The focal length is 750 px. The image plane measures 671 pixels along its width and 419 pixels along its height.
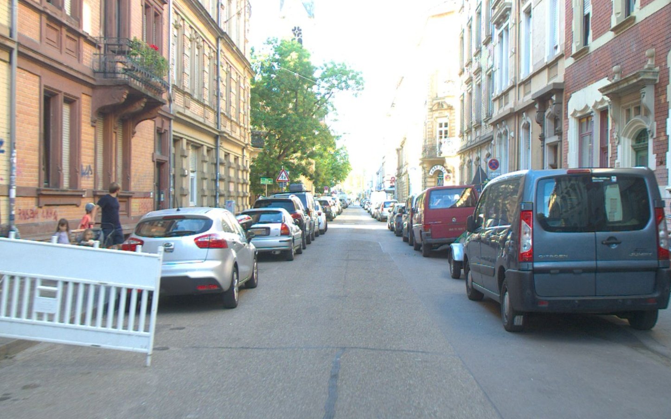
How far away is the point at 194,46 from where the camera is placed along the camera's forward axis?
94.0 ft

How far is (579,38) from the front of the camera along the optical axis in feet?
65.5

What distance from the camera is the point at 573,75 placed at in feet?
66.6

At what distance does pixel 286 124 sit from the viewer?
5304 cm

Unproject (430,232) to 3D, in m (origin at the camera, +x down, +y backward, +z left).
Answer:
(0.62, -21.33, -2.69)

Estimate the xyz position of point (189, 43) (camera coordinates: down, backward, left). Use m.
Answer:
(-5.80, -27.39, 5.35)

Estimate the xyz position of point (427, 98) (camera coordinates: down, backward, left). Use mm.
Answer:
(-8505, -60005, -7380)

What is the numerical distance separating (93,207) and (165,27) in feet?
33.9

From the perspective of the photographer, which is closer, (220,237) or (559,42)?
(220,237)

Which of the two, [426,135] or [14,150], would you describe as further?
[426,135]

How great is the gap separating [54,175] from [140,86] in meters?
6.07

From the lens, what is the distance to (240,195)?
38.9 meters

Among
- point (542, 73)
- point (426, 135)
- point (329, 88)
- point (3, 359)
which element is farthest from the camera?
point (426, 135)

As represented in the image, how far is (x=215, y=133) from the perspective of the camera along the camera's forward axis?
31503 mm

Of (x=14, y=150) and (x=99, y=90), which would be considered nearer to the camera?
(x=14, y=150)

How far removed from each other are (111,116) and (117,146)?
803 mm

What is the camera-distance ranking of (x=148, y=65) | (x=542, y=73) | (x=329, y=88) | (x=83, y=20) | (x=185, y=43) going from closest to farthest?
(x=83, y=20) → (x=148, y=65) → (x=542, y=73) → (x=185, y=43) → (x=329, y=88)

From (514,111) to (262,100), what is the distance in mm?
29378

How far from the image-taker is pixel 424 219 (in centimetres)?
2149

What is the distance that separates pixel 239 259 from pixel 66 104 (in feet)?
22.8

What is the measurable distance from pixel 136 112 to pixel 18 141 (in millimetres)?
5587

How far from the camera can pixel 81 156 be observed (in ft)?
54.3

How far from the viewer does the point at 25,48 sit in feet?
44.0
